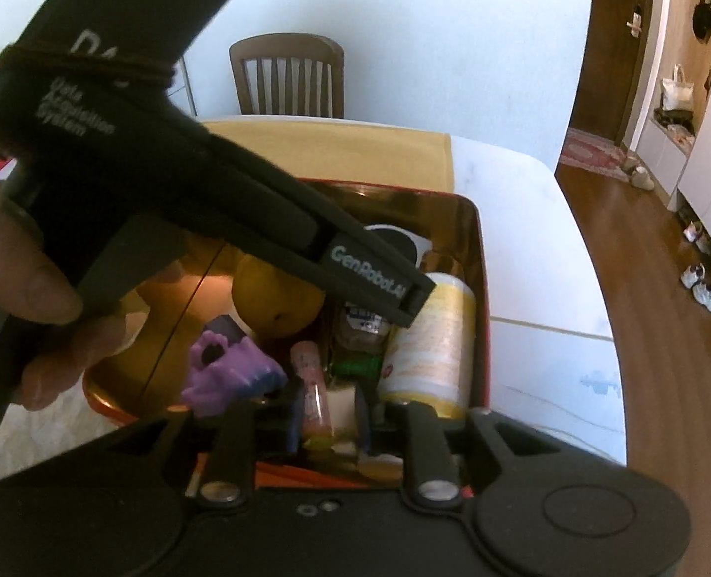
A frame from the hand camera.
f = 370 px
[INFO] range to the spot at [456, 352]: 16 cm.
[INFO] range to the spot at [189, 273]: 24 cm.
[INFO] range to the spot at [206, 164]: 7 cm.
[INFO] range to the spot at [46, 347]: 8 cm.
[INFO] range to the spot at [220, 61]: 101 cm.
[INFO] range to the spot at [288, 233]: 8 cm.
